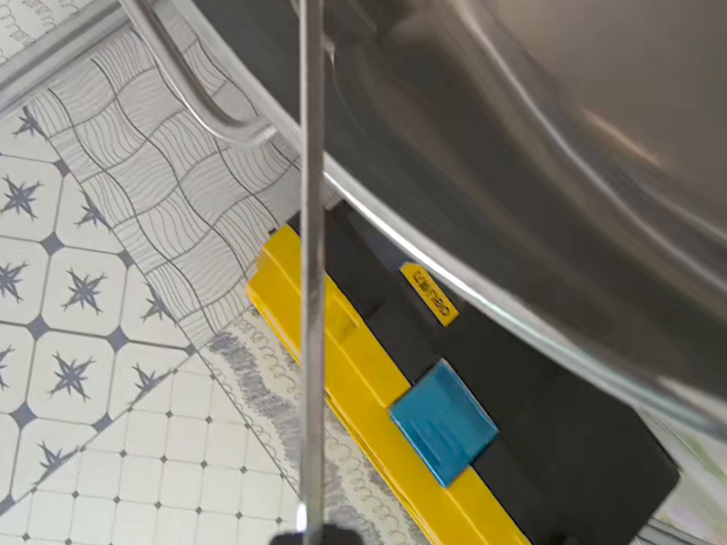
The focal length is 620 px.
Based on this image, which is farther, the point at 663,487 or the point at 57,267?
the point at 57,267

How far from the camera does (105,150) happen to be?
0.65 meters

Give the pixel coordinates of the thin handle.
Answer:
(307, 241)

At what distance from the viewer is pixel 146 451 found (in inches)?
24.92

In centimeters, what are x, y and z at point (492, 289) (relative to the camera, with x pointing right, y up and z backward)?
(2.3, -0.2, -11.7)

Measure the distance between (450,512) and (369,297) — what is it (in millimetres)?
157

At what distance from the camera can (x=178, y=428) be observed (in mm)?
642

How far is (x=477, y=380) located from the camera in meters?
0.49

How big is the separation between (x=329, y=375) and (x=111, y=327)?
284 mm

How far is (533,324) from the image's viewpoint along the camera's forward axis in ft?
0.36

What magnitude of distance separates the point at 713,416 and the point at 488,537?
1.409 feet

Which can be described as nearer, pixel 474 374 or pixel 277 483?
pixel 474 374

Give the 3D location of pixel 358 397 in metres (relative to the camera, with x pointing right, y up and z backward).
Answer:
(-0.007, -0.084, -0.479)

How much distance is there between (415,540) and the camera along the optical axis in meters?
0.68

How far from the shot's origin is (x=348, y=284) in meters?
0.47

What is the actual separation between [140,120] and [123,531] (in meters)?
0.40

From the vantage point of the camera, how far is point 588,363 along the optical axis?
10.1 cm
